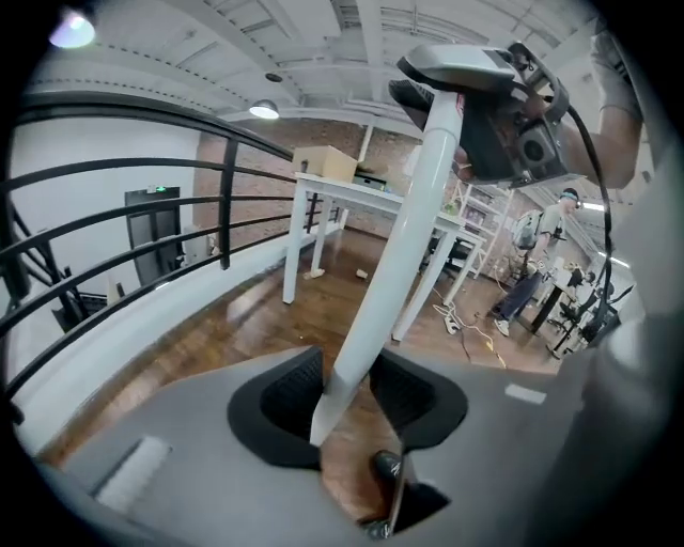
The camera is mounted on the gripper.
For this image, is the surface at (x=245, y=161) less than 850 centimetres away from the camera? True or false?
true
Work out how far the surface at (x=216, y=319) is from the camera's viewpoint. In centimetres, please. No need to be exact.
Maybe 72 centimetres.
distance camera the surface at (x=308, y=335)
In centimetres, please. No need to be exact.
I'd estimate 82 centimetres.
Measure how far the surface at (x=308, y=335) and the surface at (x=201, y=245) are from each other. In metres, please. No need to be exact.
About 5.65 metres, straight-line.
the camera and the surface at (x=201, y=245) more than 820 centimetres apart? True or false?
false
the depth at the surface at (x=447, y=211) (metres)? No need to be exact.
About 1.79 metres from the camera.
